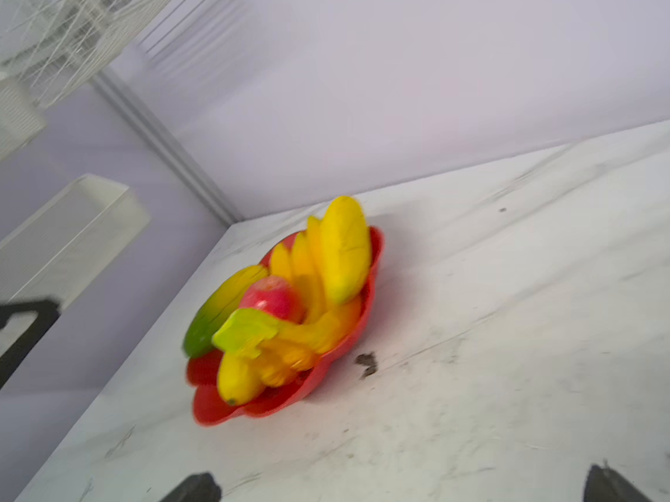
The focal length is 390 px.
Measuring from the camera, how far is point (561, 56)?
380 mm

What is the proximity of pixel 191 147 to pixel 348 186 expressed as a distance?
1.120 ft

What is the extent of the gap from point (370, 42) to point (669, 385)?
0.44 m

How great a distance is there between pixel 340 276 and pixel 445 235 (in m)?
0.14

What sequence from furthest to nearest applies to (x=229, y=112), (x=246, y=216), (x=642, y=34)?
(x=246, y=216)
(x=229, y=112)
(x=642, y=34)

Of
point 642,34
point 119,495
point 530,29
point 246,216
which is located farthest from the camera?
point 246,216

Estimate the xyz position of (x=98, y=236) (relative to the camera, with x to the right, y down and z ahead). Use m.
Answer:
(-0.329, -0.017, 0.623)

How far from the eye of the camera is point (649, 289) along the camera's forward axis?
0.25m

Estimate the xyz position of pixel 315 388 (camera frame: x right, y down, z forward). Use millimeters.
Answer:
(-16, 127, 388)

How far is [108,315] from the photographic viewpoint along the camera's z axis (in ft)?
2.49

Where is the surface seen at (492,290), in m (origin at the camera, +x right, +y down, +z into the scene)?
(0.142, 0.033, 0.333)

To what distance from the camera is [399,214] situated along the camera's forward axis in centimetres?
51.1

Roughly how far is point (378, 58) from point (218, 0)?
0.748 ft

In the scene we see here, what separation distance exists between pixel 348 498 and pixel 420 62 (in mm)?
432

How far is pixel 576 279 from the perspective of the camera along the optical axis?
0.29 metres

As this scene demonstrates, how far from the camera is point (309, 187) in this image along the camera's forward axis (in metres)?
0.73

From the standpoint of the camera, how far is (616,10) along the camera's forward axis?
0.33 meters

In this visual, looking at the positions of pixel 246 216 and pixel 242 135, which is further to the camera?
pixel 246 216

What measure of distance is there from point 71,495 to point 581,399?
594 millimetres

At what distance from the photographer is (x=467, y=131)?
0.49 m

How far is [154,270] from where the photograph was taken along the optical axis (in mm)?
816

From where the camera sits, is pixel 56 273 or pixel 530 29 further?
pixel 56 273

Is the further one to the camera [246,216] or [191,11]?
[246,216]
